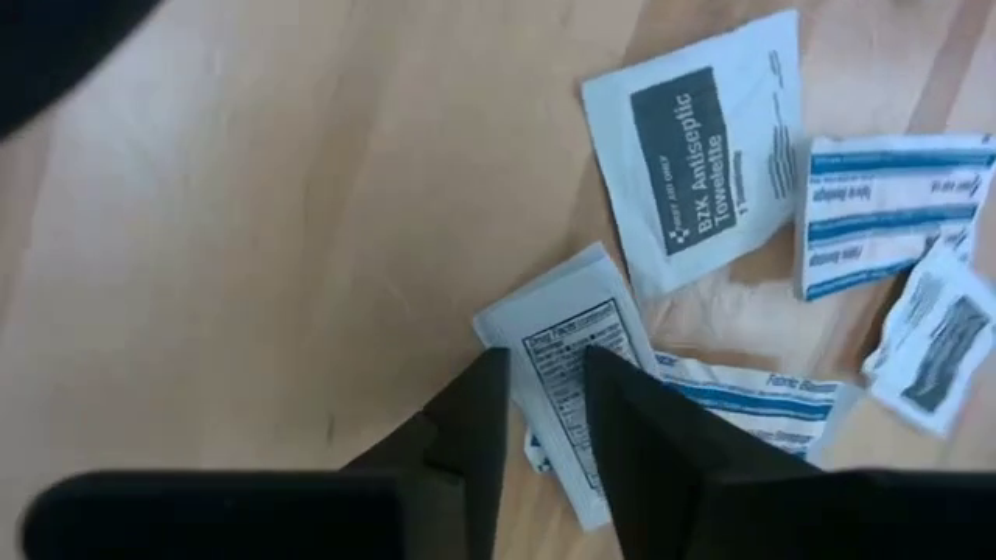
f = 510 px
Distance between end-effector fingertips and the printed packet near (x=564, y=357)? Measure in inches. Just the number.
Answer: 0.2
